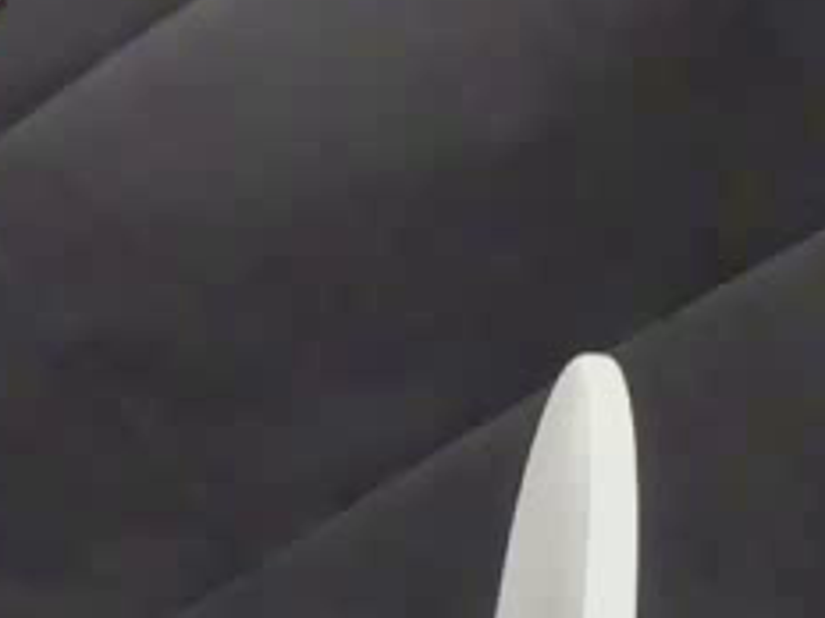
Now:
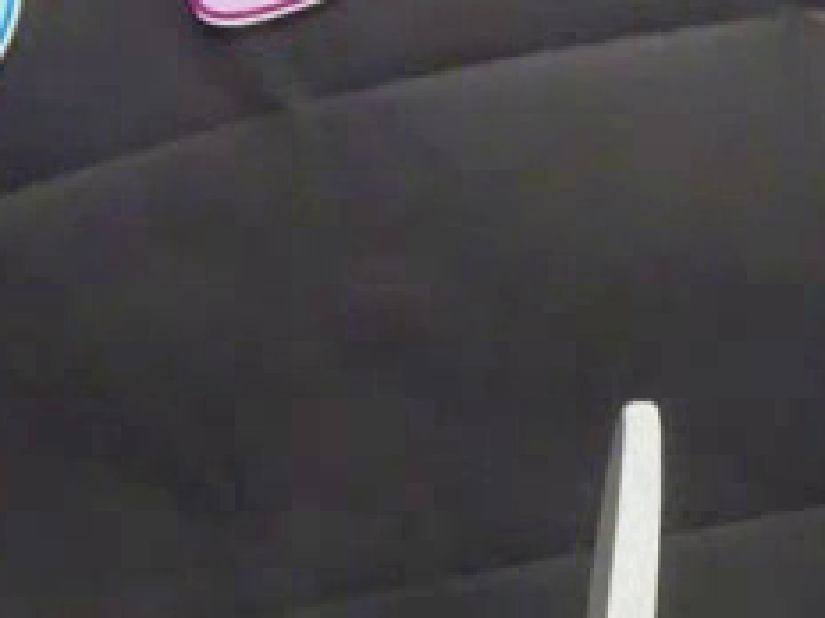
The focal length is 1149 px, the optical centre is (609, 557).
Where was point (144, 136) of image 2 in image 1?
out of view
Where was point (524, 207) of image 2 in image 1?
[167, 193]
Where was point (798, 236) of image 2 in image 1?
[438, 118]
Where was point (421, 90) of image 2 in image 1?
[31, 130]
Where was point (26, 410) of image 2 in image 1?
out of view
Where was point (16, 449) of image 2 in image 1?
out of view
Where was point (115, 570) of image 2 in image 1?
out of view
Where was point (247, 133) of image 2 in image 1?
out of view
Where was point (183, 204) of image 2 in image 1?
out of view
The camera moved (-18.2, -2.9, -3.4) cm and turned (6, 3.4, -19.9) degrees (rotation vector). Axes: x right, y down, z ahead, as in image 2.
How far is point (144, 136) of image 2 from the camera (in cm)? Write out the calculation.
Match in image 1: out of view, so can't triangulate
Depth ≈ 69.9 cm
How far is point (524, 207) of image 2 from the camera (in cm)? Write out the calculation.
Match in image 1: (167, 193)
Lens distortion: too large to triangulate
Depth ≈ 75.2 cm
